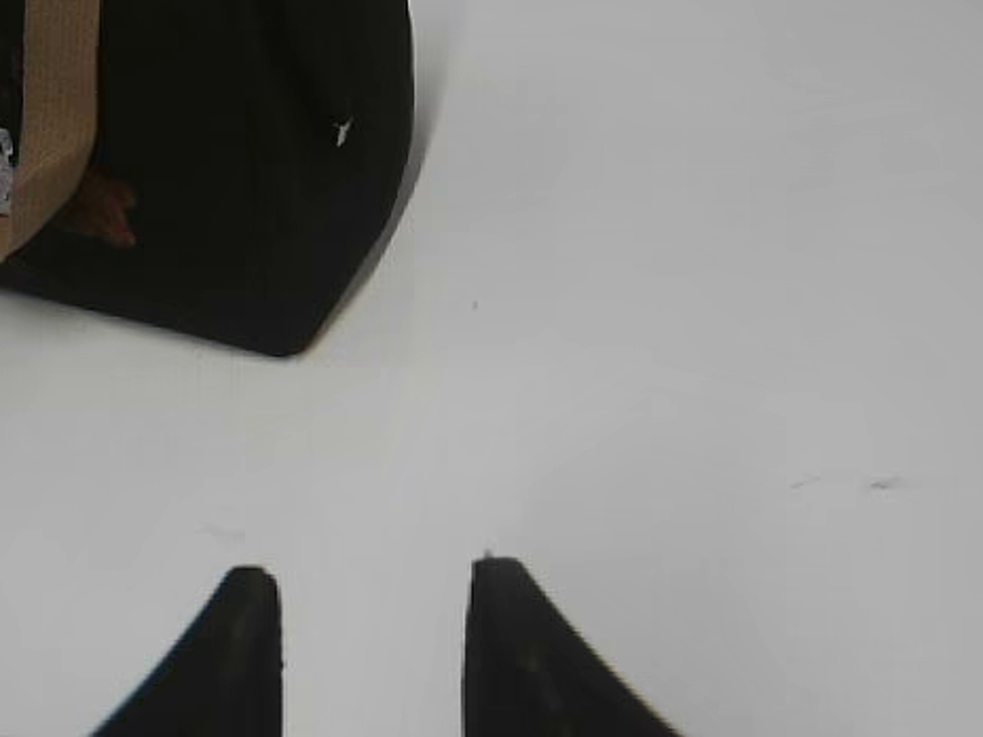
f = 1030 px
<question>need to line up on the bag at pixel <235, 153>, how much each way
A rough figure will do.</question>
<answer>left 0.04 m, up 0.01 m</answer>
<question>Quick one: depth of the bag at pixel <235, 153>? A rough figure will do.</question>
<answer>0.35 m</answer>
